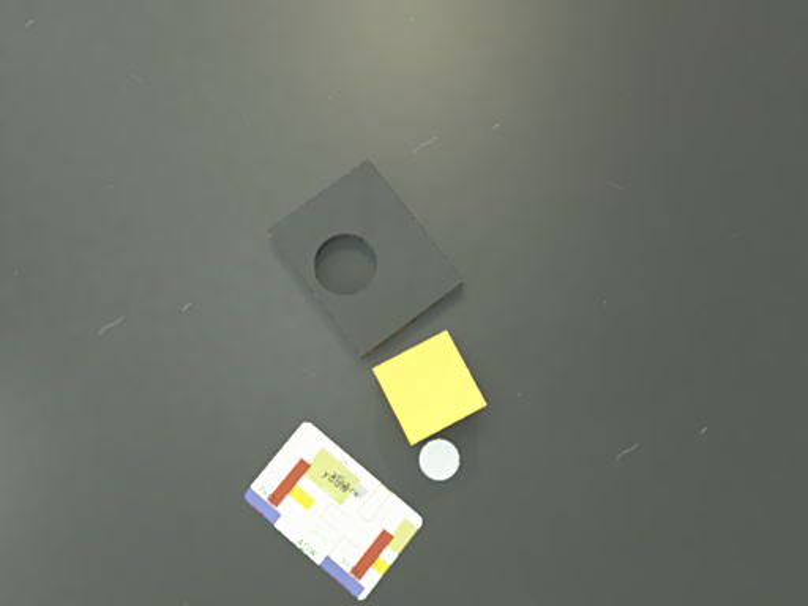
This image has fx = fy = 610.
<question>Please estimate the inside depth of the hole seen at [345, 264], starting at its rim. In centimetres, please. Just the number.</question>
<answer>0.9</answer>
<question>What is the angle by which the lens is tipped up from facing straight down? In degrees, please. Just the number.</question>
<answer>10</answer>
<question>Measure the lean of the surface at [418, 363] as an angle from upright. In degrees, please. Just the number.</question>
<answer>90</answer>
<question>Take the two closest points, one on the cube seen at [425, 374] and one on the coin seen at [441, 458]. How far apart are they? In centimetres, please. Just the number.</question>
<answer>0.5</answer>
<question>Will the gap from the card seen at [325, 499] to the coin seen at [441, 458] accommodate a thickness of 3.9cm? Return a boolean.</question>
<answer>False</answer>
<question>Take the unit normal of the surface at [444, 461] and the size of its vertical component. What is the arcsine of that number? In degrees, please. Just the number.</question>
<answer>90</answer>
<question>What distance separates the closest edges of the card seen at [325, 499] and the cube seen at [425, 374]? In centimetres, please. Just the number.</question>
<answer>2.9</answer>
